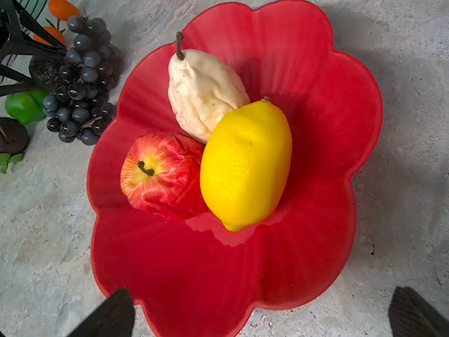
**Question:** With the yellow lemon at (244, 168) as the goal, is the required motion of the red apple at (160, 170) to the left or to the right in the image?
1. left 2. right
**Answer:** 2

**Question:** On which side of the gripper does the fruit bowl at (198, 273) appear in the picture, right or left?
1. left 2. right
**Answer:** 1

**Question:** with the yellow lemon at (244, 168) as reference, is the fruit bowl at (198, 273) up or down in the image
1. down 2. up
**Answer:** 1

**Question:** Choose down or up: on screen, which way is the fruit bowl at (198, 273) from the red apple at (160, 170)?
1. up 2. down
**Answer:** 2

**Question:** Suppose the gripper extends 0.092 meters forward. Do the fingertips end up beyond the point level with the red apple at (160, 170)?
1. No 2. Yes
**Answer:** 1

